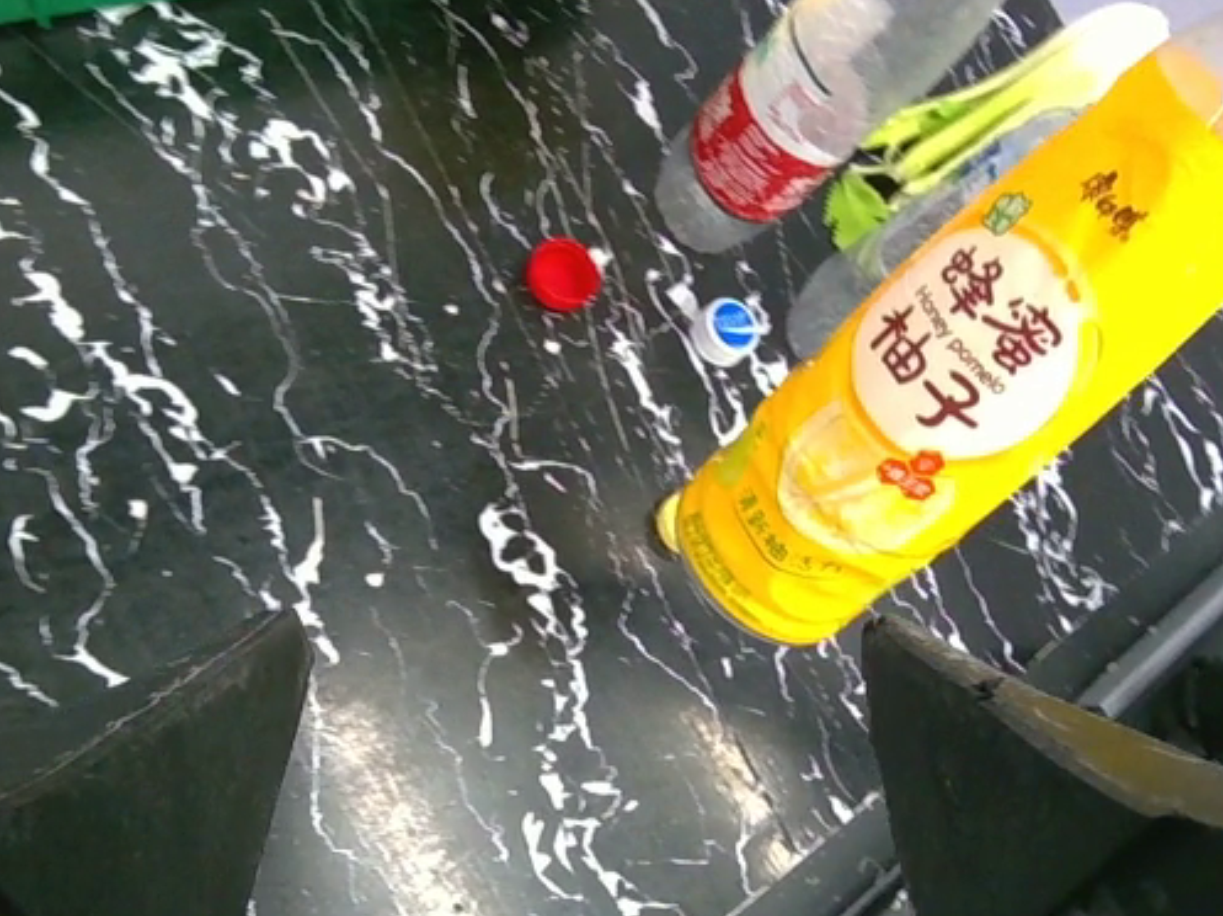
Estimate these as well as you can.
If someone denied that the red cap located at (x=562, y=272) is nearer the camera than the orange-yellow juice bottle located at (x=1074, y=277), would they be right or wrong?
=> right
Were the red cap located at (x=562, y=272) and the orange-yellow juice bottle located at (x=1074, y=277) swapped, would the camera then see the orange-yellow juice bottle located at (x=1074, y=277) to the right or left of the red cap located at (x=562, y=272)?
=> left
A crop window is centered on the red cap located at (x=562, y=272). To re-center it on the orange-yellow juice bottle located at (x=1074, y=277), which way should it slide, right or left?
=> right
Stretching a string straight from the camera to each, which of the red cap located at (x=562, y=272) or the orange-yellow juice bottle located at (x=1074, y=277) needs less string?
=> the orange-yellow juice bottle
